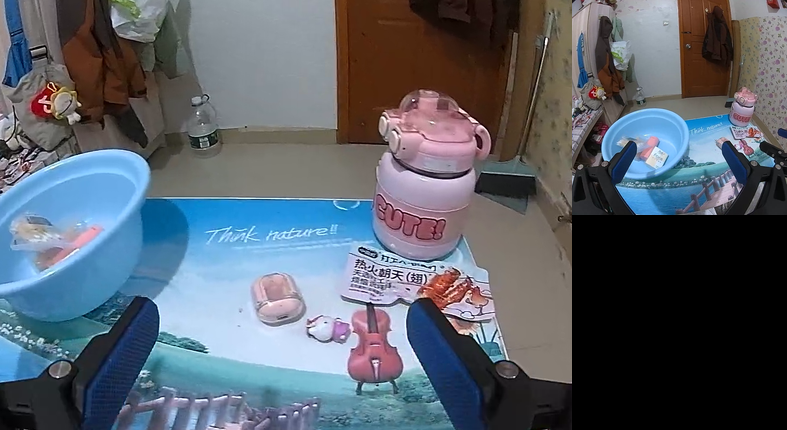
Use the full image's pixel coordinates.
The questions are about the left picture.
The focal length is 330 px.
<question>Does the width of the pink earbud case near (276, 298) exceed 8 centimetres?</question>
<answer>no</answer>
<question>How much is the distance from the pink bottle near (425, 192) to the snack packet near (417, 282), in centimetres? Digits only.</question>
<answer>8.9</answer>
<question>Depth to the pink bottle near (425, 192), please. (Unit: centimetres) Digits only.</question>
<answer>27.7</answer>
